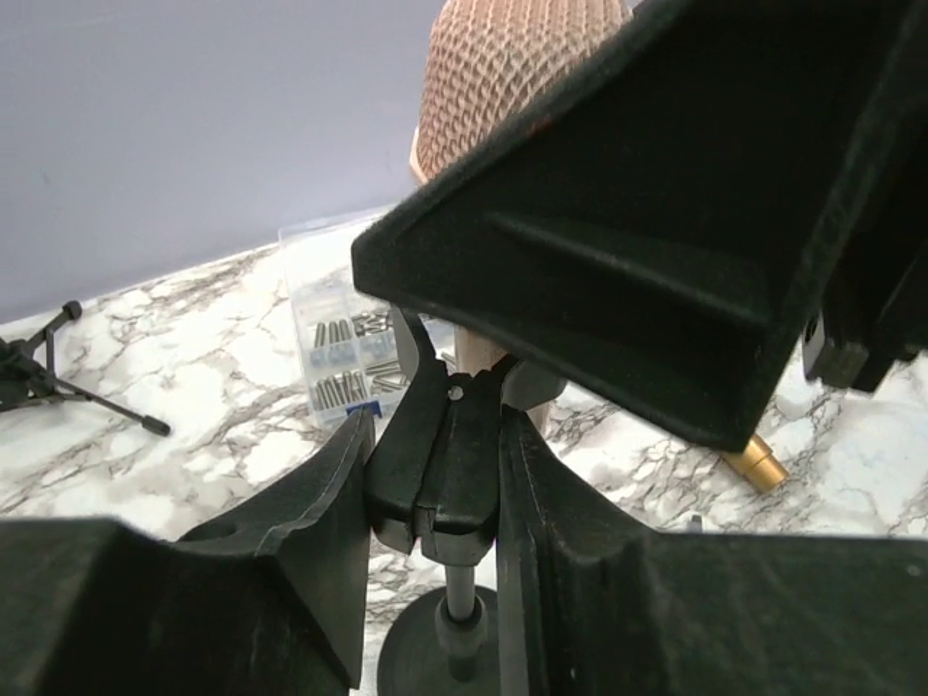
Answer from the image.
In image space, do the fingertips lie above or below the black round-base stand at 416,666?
above
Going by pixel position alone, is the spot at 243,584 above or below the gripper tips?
below
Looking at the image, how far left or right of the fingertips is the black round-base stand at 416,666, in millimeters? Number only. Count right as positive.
-26
